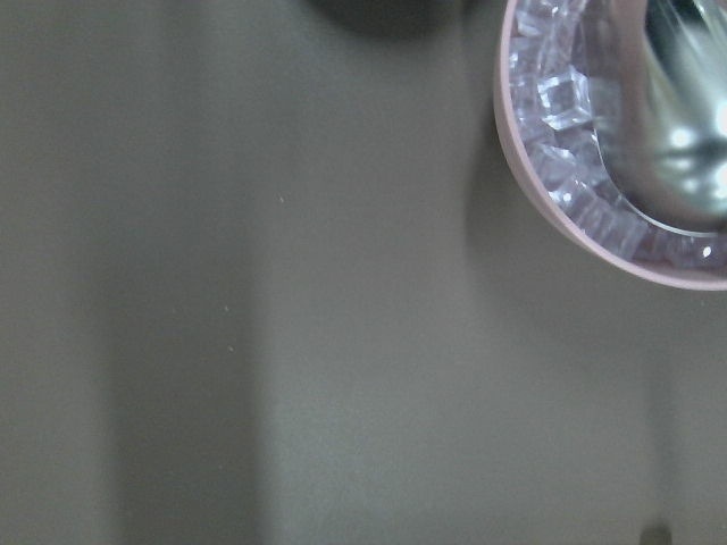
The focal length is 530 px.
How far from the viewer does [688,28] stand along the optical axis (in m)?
0.245

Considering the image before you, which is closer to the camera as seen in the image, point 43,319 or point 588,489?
point 43,319

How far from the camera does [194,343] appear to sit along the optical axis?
32.5 cm

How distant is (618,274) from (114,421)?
33.0 cm

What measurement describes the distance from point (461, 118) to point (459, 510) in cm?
24.9

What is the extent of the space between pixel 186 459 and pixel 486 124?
28.1 cm

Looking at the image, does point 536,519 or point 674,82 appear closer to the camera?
point 674,82

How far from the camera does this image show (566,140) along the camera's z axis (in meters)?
0.272

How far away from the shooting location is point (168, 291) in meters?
0.323

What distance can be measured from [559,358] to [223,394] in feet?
0.702

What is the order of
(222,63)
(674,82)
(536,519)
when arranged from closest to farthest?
1. (674,82)
2. (222,63)
3. (536,519)

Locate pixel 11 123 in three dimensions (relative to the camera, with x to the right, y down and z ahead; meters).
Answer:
(-0.212, -0.089, 0.314)

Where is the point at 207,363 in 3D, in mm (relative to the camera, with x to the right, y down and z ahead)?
(-98, 58, 326)

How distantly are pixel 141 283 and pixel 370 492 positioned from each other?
0.194m

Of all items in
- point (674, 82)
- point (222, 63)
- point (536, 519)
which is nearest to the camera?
point (674, 82)

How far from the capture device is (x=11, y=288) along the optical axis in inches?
12.53

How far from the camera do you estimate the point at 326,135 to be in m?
0.324

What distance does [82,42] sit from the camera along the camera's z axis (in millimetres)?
314

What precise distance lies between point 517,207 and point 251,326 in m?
0.182

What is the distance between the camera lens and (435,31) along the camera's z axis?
324mm

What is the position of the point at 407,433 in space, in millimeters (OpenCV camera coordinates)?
(27, 103, 334)

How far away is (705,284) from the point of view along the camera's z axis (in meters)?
0.238
